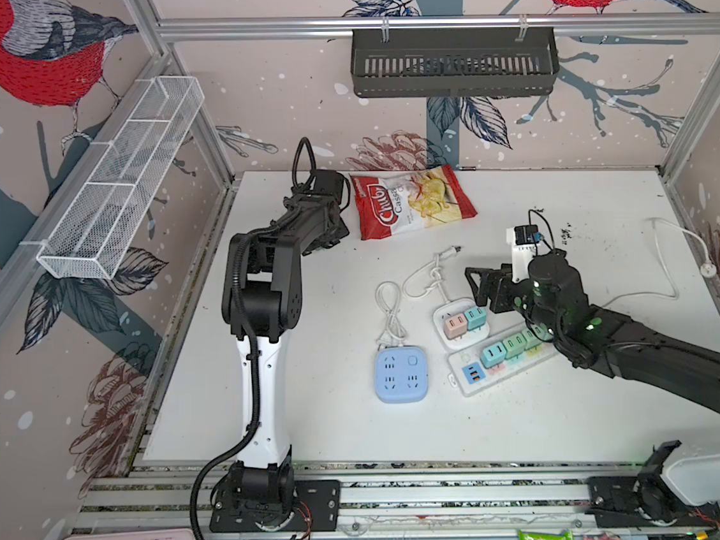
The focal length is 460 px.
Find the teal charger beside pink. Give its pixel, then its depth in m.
(475, 317), 0.886 m
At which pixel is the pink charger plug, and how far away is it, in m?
(455, 328), 0.875 m
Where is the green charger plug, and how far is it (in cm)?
(512, 346), 84.9 cm
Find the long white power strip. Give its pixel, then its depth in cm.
(518, 364), 86.9 cm
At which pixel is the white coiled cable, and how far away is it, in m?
(388, 294), 1.001 m
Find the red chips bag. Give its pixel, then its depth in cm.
(387, 204), 109.8 cm
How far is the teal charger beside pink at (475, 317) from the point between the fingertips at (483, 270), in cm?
10.4
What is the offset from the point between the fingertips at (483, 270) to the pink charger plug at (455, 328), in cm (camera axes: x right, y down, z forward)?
-5.1, 11.3, 2.8
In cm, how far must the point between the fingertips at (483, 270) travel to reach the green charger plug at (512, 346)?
15.0
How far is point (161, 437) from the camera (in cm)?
82.8
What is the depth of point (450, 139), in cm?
120.8
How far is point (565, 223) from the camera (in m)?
1.13
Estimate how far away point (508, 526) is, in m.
0.73
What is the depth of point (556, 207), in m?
1.15
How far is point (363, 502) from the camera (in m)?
0.77
